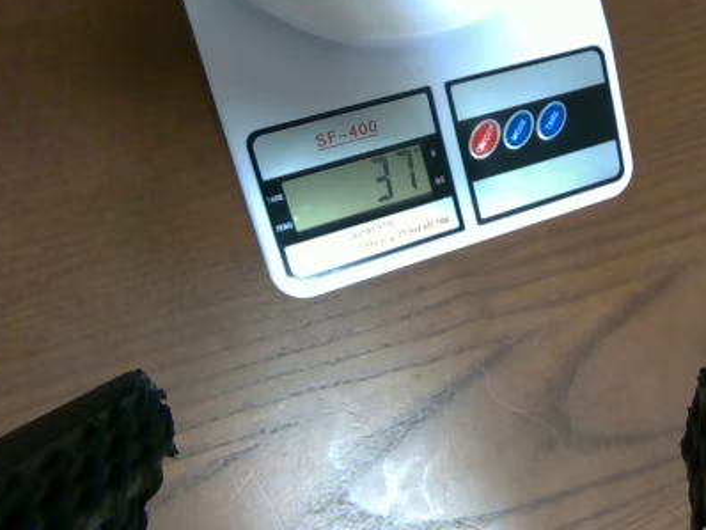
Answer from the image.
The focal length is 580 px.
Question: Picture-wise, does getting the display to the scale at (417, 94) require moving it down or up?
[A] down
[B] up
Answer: [B] up

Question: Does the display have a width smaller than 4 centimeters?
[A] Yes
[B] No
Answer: [A] Yes

